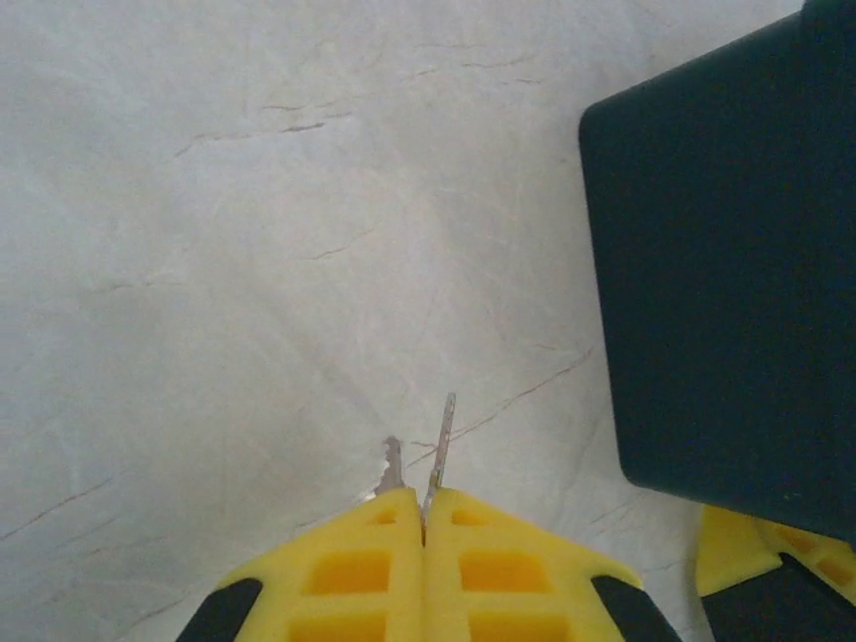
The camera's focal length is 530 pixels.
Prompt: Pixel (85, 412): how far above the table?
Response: 0.0 centimeters

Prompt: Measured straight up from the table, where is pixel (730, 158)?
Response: 4.8 centimeters

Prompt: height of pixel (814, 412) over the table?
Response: 6.0 centimeters

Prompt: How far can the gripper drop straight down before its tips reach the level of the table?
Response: 2.9 centimeters

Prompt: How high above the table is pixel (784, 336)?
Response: 5.6 centimeters

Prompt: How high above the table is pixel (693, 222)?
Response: 3.7 centimeters

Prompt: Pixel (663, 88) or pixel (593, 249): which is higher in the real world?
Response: pixel (663, 88)

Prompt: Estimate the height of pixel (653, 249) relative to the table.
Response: 2.4 centimeters

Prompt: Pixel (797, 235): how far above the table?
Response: 6.0 centimeters

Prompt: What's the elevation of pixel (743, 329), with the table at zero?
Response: 4.7 centimeters

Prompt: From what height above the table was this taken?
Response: 10.8 centimeters

